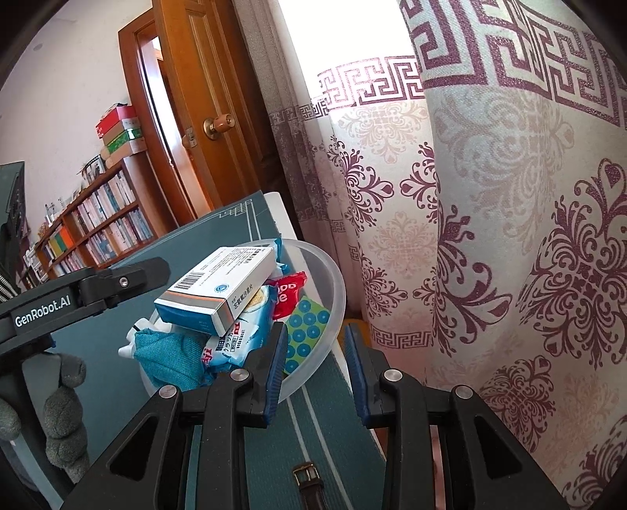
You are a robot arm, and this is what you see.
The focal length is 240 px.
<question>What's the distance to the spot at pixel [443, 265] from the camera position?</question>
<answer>10.8 cm, roughly.</answer>
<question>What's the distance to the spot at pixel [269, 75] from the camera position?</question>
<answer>64.6 cm, roughly.</answer>
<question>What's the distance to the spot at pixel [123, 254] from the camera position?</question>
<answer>121.8 cm, roughly.</answer>
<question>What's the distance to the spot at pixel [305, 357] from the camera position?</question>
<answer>17.3 cm, roughly.</answer>
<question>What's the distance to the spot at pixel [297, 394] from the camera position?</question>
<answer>16.8 cm, roughly.</answer>
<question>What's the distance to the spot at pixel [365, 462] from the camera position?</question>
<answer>11.4 cm, roughly.</answer>
